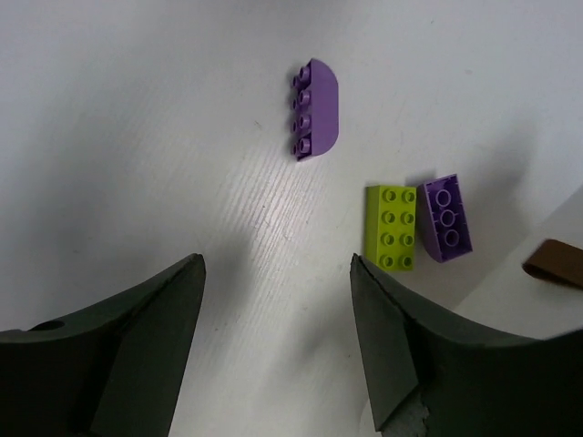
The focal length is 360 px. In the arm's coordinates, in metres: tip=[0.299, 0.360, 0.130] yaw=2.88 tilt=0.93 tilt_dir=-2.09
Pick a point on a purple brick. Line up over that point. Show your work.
Purple brick: pixel (442, 223)
Going straight down, the gripper lands at: (233, 247)
Offset right in the image: about 0.156 m
Offset up in the image: about 0.019 m
Image right, in the arm's axes = (cos(yaw), sin(yaw)) = (cos(2.88), sin(2.88)) = (-0.966, 0.259)
Image up, in the arm's axes = (-sin(yaw), cos(yaw)) = (-0.259, -0.966)
Move = offset right * image right + offset up * image up = 0.156 * (-0.966, 0.259) + 0.019 * (-0.259, -0.966) = (-0.156, 0.022) m
Target = tip + move = (0.299, 0.360) + (-0.156, 0.022) = (0.143, 0.382) m
Distance to move = sqrt((-0.156)^2 + 0.022^2) = 0.158 m
Lined up already (within 0.02 m)? 0.158 >= 0.02, so no
